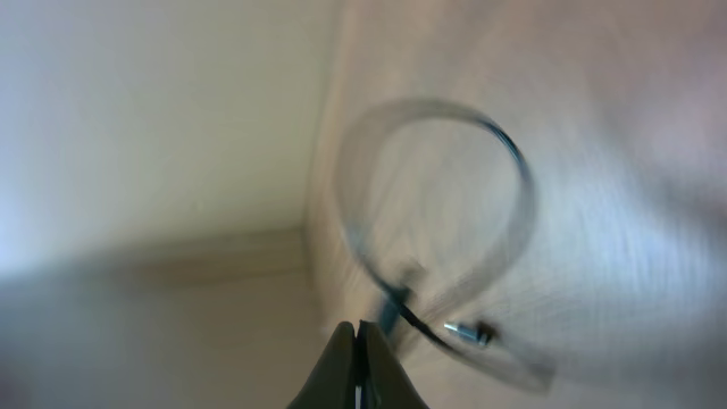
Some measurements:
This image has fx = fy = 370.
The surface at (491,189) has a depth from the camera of 22.5 cm.
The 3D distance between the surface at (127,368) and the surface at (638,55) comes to 98.3 cm.
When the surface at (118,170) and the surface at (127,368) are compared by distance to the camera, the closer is the surface at (118,170).
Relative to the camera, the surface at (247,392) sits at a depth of 80.0 cm.
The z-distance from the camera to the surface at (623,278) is 15.2 cm.
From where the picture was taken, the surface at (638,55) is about 13.5 cm away.
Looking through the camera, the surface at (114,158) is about 59.0 cm away.
